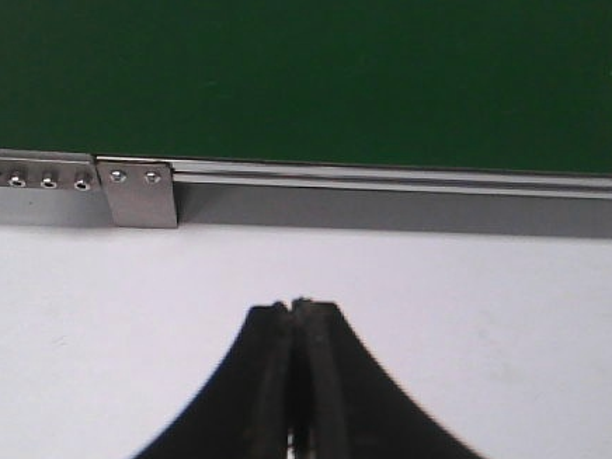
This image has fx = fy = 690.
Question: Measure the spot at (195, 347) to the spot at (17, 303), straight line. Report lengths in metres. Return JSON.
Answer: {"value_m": 0.093}

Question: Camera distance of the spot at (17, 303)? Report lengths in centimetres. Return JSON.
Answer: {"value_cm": 34.9}

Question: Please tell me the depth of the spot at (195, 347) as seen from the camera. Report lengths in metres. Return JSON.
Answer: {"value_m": 0.350}

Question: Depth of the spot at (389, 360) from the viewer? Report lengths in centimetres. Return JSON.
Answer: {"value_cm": 35.7}

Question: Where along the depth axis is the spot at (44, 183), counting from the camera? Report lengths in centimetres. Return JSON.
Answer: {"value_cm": 31.7}

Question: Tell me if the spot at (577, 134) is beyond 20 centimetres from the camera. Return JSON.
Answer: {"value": true}

